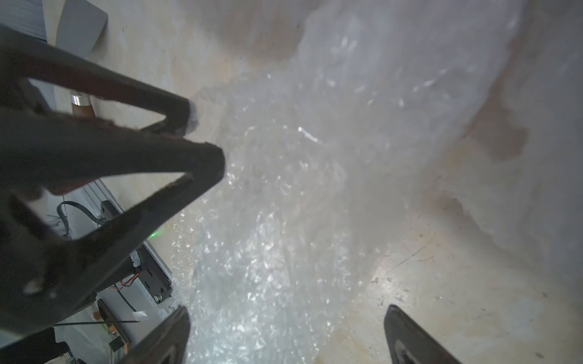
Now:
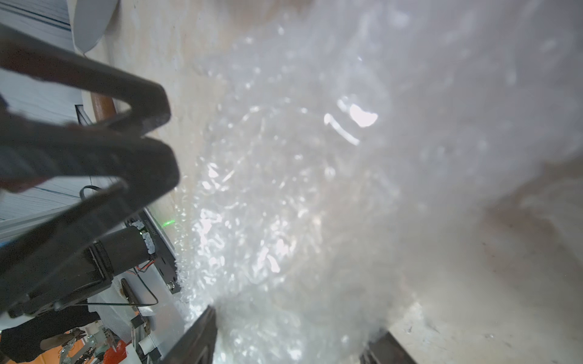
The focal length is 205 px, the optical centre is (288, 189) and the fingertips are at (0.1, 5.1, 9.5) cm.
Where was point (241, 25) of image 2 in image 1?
[230, 52]
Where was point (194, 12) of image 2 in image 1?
[185, 40]
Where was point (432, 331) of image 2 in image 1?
[399, 301]
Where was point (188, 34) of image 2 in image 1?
[179, 58]
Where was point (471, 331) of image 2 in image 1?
[426, 296]
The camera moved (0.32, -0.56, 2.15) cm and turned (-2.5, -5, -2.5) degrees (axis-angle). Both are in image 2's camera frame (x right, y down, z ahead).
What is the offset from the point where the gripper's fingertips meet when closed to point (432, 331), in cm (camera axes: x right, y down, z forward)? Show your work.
Match in image 1: (399, 301)
Lens distortion: small
Corrected for the turn = (399, 301) rotated by (2.5, 5, 2.5) degrees = (415, 300)
Parallax in y = 300 - 331 = -31 px
Pixels from centre = 300 - 189 = 111 px
Depth = (focal length * move down - pixels from centre * move ahead) / parallax = (205 * (-0.56) - 111 * 2.15) / (-31) = (-114.8 - 238.65) / (-31) = -353.45 / (-31) = 11.4 cm
Right of the camera: about 8.1 cm
Down from the camera: about 7.4 cm
From the fingertips = (right, down, depth) - fingertips = (8.1, 7.4, 11.4) - (0.1, 5.1, 9.5) = (8.0, 2.3, 1.9) cm
Between the fingers? no
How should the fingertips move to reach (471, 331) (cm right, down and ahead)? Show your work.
Match in image 1: (426, 296)
Lens distortion: small
Corrected for the turn = (426, 296) rotated by (2.5, 5, 2.5) degrees = (445, 298)
Parallax in y = 298 - 331 = -33 px
Pixels from centre = 298 - 189 = 109 px
Depth = (focal length * move down - pixels from centre * move ahead) / parallax = (205 * (-0.56) - 109 * 2.15) / (-33) = (-114.8 - 234.35) / (-33) = -349.15 / (-33) = 10.6 cm
Right of the camera: about 9.5 cm
Down from the camera: about 6.9 cm
From the fingertips = (right, down, depth) - fingertips = (9.5, 6.9, 10.6) - (0.1, 5.1, 9.5) = (9.4, 1.8, 1.1) cm
Between the fingers? no
